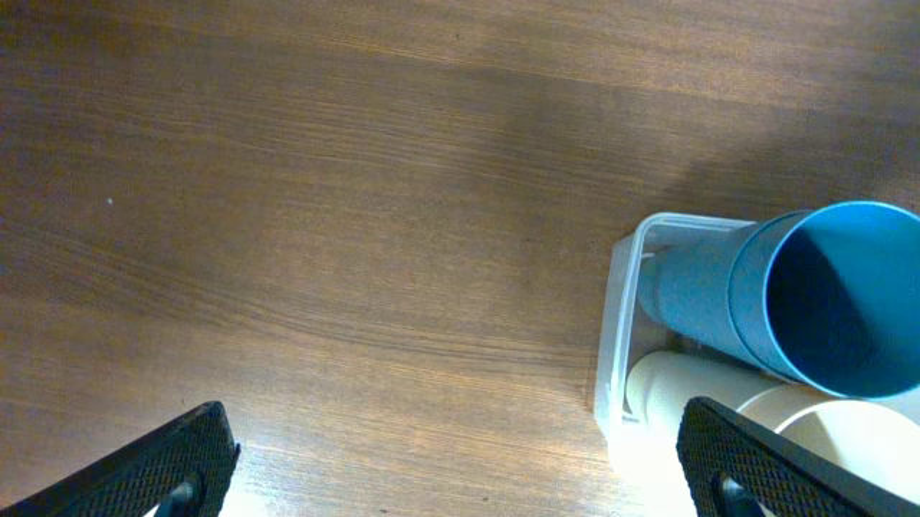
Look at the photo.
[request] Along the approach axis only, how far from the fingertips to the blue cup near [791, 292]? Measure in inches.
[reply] 7.4 in.
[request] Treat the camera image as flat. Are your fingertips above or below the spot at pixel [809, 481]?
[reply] Above.
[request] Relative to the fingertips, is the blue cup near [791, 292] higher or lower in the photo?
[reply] Higher.
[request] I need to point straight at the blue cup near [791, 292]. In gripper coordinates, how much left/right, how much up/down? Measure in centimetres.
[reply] Right: 21.3 cm, then down: 7.8 cm.
